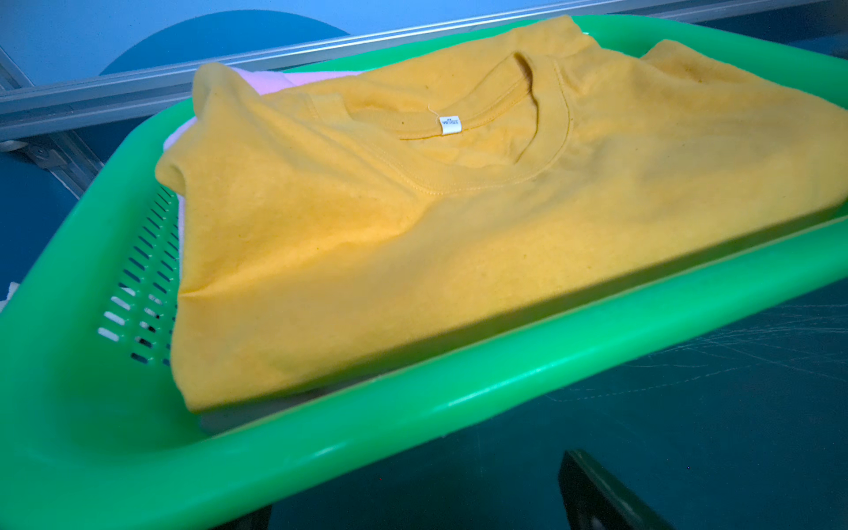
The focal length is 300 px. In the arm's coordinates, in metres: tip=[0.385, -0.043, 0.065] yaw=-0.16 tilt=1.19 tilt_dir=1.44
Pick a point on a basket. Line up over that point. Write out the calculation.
Basket: pixel (81, 477)
Where the gripper would land: (421, 443)
Error right in the image ≈ -0.076 m
Error up in the image ≈ -0.012 m
Image right, in the arm's axes = (cos(yaw), sin(yaw)) = (cos(-0.16), sin(-0.16)) = (0.987, -0.159)
Image up, in the arm's axes = (-sin(yaw), cos(yaw)) = (0.159, 0.987)
Move = error right · image right + error up · image up = -0.076 · (0.987, -0.159) + (-0.012) · (0.159, 0.987) = (-0.077, 0.000) m
Goal = tip + move = (0.385, -0.043) + (-0.077, 0.000) = (0.308, -0.043) m
Length of the move = √((-0.077)² + 0.000²) = 0.077 m
Lined up before the move (within 0.02 m)? 0.077 ≥ 0.02, so no
